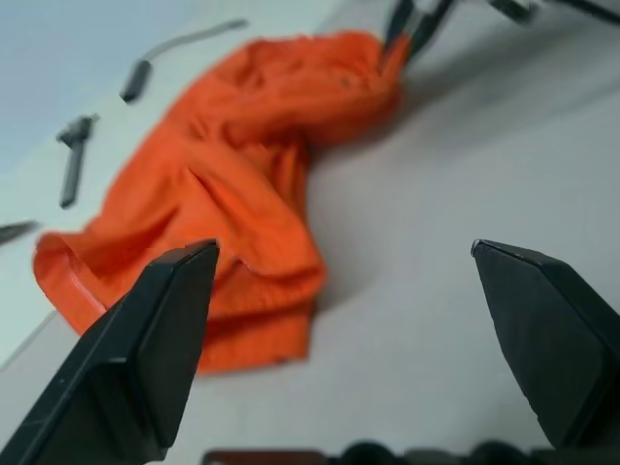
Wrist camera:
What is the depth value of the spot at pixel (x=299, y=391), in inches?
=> approximately 7.4 inches
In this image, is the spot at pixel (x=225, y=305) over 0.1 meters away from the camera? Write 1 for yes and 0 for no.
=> 1
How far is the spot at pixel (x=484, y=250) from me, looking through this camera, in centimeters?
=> approximately 10.0 centimeters
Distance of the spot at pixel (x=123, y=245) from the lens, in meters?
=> approximately 0.300 meters
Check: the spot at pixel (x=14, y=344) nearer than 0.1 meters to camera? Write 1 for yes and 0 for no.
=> 0
